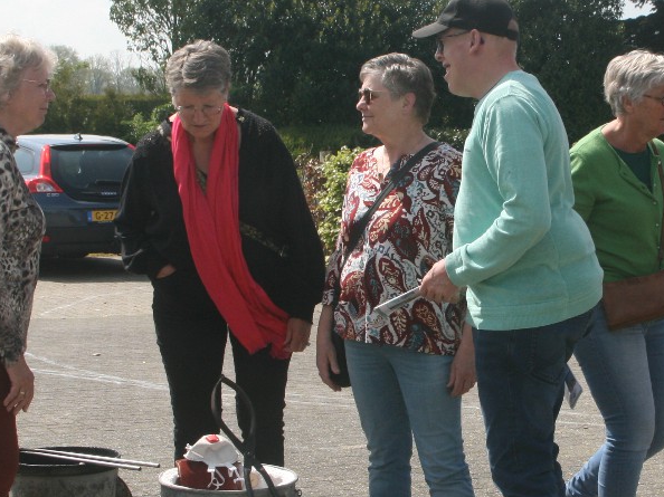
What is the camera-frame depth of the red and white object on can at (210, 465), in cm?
446.1
